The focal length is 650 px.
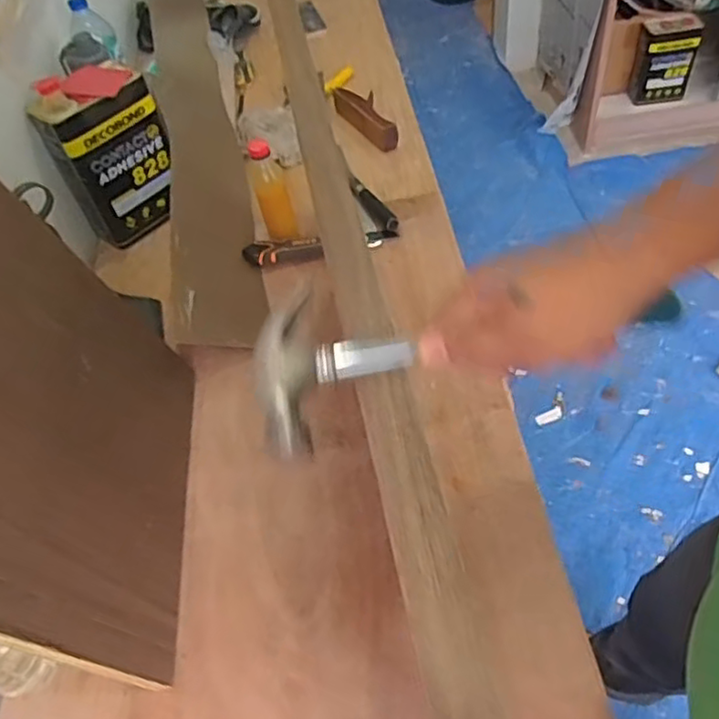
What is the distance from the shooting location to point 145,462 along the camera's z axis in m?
0.732

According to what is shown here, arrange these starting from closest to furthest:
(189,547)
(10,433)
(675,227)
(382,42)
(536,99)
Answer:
(675,227)
(10,433)
(189,547)
(382,42)
(536,99)

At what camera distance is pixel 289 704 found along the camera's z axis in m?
0.627

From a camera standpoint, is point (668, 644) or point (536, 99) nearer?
point (668, 644)

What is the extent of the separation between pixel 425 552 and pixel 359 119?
108.5cm

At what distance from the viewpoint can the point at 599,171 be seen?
189.9 cm

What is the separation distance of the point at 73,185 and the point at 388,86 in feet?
2.020

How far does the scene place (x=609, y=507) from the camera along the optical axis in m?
1.316

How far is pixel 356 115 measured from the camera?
1229 mm

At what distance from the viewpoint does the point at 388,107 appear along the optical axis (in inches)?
48.71

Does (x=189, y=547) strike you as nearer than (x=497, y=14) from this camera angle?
Yes

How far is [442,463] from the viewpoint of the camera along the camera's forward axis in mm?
747

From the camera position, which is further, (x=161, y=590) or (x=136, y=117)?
(x=136, y=117)

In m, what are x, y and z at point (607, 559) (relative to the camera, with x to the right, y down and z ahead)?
(0.480, 0.388, 1.247)

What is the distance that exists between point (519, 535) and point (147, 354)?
0.483 metres

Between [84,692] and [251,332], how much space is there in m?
0.475

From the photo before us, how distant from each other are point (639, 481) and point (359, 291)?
45.59 inches

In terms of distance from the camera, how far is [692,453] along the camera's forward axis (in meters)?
1.360

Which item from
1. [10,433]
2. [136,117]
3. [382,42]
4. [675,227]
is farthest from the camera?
[382,42]

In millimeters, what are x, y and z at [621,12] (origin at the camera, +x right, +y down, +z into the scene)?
(767, -1016, 1861)

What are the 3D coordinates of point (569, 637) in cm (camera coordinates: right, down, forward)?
(20.8, 27.4, 63.8)

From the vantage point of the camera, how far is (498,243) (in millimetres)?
1825

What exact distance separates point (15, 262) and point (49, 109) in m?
0.421
